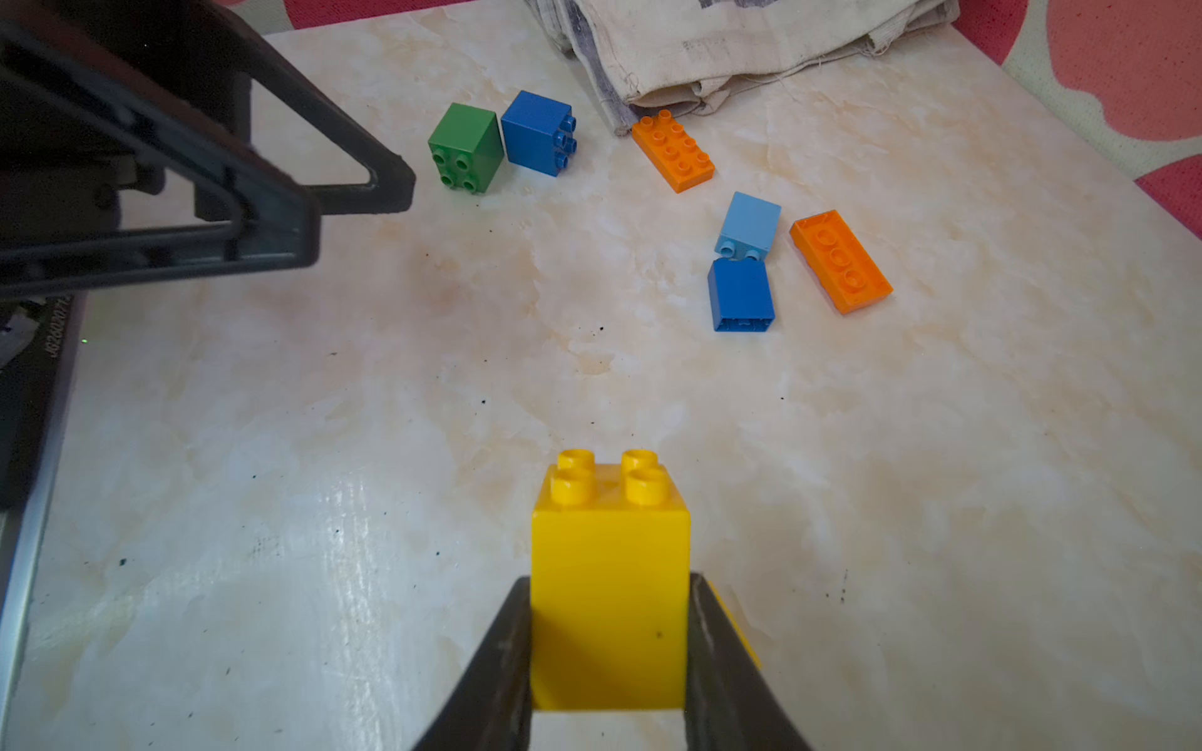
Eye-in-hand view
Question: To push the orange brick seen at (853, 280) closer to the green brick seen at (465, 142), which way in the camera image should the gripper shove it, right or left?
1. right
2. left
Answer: 2.

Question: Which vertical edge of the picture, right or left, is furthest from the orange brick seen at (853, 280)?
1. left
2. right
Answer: 1.

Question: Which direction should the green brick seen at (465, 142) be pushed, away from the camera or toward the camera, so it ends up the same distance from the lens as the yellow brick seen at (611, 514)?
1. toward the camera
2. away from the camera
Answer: 1.

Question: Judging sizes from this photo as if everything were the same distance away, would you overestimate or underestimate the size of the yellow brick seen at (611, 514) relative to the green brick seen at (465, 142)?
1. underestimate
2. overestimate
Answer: 2.

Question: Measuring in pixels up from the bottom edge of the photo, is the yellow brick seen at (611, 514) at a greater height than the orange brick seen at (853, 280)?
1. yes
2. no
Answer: 2.

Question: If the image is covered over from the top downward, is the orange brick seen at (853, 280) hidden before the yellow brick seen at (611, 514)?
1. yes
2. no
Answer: 1.

